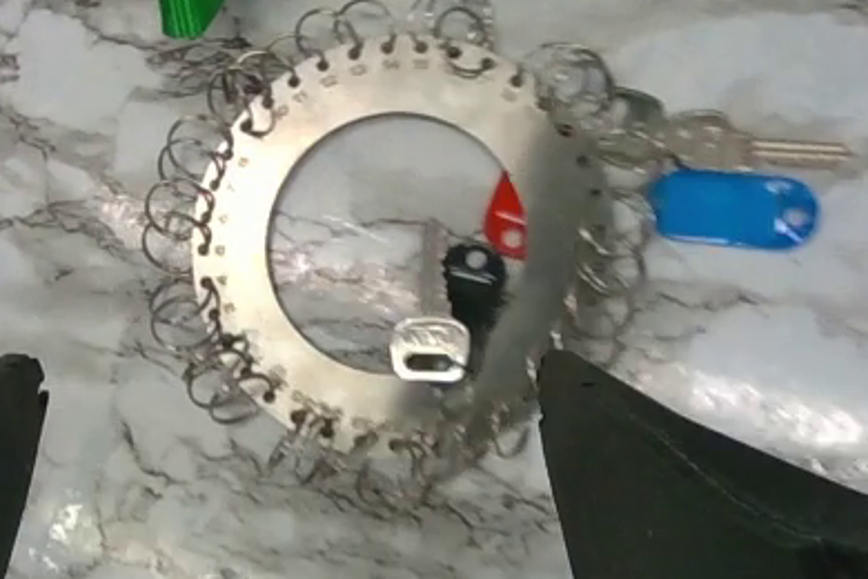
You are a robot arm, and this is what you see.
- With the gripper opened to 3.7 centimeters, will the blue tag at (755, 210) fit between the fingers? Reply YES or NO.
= YES
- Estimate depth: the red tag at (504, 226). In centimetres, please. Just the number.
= 28
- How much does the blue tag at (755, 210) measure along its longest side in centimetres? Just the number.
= 5
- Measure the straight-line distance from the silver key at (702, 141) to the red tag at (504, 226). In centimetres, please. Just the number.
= 7
